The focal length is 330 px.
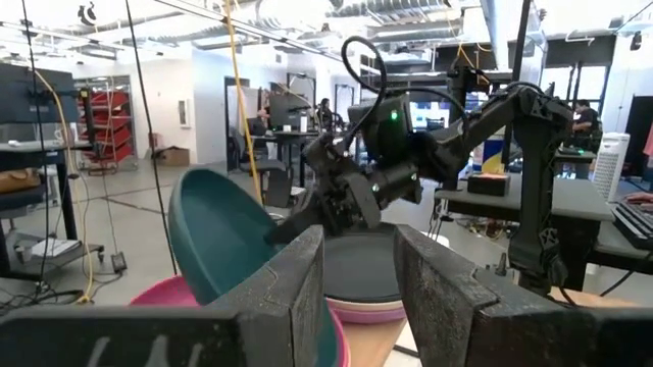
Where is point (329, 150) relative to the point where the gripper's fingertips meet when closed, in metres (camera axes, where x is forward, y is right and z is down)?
(0.275, -0.010, -0.061)

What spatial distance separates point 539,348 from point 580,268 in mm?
1067

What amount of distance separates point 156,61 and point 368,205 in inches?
269.01

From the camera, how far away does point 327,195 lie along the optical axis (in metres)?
0.37

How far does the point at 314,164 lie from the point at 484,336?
13.47 inches

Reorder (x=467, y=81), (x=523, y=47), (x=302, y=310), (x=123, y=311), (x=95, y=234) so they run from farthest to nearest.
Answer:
(x=95, y=234) → (x=467, y=81) → (x=523, y=47) → (x=302, y=310) → (x=123, y=311)

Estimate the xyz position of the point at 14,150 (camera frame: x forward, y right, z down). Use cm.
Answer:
(205.2, -197.6, -22.8)

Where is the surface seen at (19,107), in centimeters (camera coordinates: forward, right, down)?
(209.5, -198.3, -50.8)

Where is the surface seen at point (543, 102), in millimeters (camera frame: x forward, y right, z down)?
(499, 327, -129)

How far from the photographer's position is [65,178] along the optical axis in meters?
2.51

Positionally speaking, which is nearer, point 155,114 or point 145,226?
point 145,226

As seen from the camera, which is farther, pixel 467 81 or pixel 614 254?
pixel 467 81

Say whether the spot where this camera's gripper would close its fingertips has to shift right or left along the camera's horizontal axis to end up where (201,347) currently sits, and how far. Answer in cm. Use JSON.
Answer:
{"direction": "left", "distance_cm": 2.4}

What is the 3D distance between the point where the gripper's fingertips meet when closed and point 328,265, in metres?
0.34

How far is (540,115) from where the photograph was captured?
1.675ft

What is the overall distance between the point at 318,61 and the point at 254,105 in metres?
1.36

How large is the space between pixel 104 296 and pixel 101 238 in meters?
1.16

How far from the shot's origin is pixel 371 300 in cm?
36.0

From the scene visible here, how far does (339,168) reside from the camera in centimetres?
38.3

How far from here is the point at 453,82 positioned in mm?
1024

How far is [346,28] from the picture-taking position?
5250mm

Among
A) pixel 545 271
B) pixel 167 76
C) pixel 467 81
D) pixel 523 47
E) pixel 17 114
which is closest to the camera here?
pixel 545 271

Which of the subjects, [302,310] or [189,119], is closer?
[302,310]

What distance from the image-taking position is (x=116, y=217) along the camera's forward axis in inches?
143.37

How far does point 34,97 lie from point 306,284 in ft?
9.39

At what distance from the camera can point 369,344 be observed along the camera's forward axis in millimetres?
347

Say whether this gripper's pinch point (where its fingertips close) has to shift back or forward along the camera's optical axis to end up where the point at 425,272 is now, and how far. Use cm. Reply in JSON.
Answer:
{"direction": "back", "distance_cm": 3.2}
